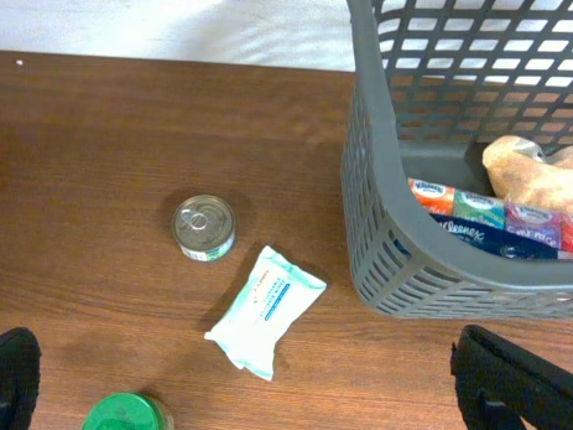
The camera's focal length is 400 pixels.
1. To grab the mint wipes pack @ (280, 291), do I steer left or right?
Right
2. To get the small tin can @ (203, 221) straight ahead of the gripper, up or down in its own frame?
Down
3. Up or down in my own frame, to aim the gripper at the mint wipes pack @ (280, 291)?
Down
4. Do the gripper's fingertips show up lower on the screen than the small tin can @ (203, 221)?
Yes
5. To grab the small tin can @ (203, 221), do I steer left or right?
Left
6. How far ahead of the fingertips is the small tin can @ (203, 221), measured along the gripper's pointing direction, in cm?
35.7 centimeters
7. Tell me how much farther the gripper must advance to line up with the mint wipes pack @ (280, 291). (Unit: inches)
11.5 inches
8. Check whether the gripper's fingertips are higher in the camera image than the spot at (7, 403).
Yes
